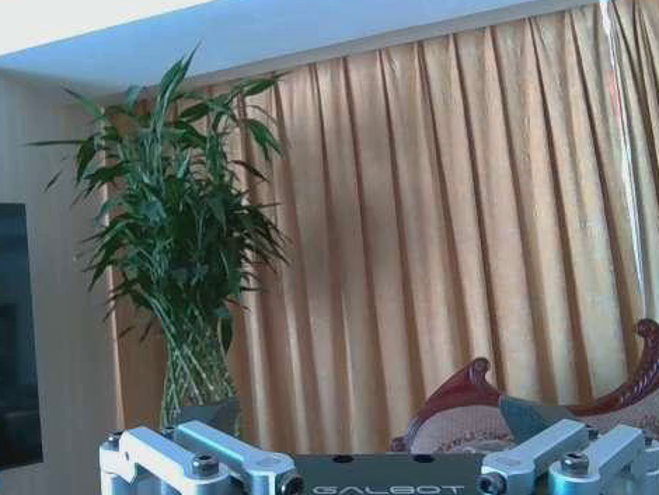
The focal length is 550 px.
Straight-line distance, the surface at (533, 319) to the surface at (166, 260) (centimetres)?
roughly 154.5cm
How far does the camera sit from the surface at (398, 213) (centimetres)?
Depth: 259.2cm.
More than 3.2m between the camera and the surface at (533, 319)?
No
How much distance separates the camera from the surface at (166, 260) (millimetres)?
Approximately 1955mm.
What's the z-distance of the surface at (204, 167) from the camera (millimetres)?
2228mm or so.
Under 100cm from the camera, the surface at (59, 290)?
No
